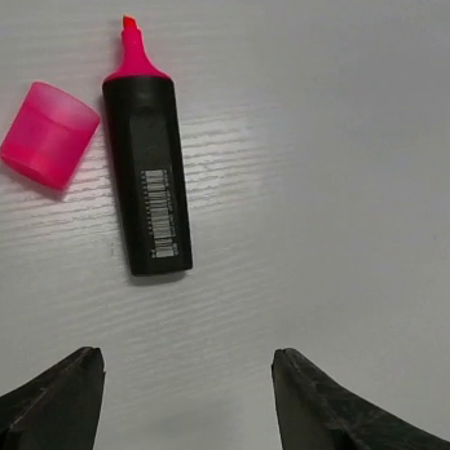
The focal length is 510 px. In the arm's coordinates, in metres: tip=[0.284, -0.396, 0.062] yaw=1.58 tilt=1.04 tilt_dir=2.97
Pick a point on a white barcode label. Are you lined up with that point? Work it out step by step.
White barcode label: pixel (160, 215)
Spot straight below the gripper: (154, 359)
Gap right in the picture ≈ -0.002 m
Gap up in the picture ≈ 0.052 m
Picture right, in the arm's axes = (cos(yaw), sin(yaw)) = (cos(1.58), sin(1.58)) = (-0.009, 1.000)
Picture up, in the arm's axes = (-sin(yaw), cos(yaw)) = (-1.000, -0.009)
Move = gap right · picture right + gap up · picture up = -0.002 · (-0.009, 1.000) + 0.052 · (-1.000, -0.009) = (-0.052, -0.002) m
Target = tip + move = (0.284, -0.396) + (-0.052, -0.002) = (0.232, -0.398) m
Distance to move = √((-0.052)² + (-0.002)²) = 0.052 m
Lined up (within 0.02 m)? 0.052 ≥ 0.02, so no
